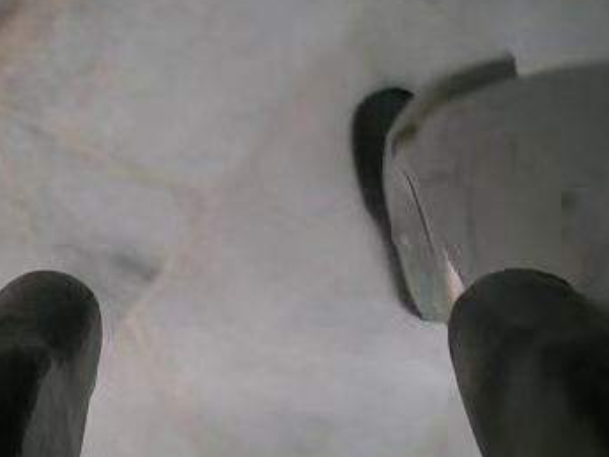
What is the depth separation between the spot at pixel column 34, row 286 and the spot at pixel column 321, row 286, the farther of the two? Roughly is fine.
20 in

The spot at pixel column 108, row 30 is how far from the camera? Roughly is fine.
23 in

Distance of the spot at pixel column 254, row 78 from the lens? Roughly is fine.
23 in

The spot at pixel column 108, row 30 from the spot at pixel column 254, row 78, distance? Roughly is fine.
5 in

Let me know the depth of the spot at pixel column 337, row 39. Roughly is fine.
23 in

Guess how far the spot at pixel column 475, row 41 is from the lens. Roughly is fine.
23 in

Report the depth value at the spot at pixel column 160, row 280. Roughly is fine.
24 in

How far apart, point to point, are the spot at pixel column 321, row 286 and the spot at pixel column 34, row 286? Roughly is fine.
21 in

